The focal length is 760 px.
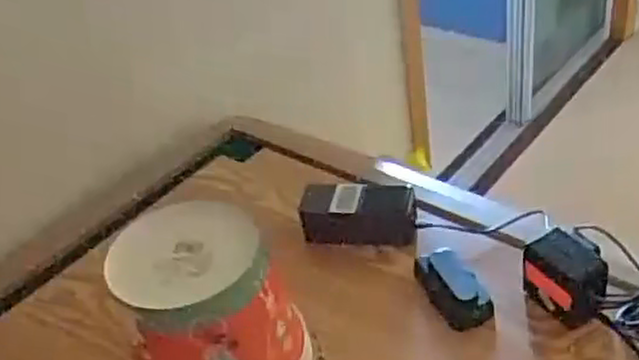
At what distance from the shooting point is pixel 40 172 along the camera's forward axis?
1.34 metres

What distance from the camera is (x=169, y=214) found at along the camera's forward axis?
2.331 feet

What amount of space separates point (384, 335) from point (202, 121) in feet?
2.35

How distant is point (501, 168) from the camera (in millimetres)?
2480

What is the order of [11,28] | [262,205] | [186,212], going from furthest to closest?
1. [11,28]
2. [262,205]
3. [186,212]

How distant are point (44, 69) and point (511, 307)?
75.5cm

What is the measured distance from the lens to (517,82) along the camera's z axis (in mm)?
2671

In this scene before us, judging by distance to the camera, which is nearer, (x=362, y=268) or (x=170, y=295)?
(x=170, y=295)

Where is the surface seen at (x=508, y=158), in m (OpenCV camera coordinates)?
(0.621, -0.069, 2.472)

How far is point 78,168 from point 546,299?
2.850 feet

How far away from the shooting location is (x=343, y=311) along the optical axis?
81.0 cm

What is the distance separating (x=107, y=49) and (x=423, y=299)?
627 millimetres

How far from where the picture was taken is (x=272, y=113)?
1.63 metres

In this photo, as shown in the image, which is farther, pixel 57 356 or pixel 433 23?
pixel 433 23

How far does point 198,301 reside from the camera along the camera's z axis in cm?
61.6

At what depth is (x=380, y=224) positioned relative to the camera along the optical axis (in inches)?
34.37

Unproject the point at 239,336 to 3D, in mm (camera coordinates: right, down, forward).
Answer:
(-66, 132, 637)

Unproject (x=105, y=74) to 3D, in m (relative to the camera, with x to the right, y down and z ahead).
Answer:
(-0.312, -0.150, 1.204)

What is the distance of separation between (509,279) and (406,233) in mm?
136

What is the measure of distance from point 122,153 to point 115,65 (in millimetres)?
201

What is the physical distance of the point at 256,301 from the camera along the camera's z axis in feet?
2.10

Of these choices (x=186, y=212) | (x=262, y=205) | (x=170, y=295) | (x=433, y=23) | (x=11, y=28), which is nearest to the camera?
(x=170, y=295)

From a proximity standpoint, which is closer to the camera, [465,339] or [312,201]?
[465,339]
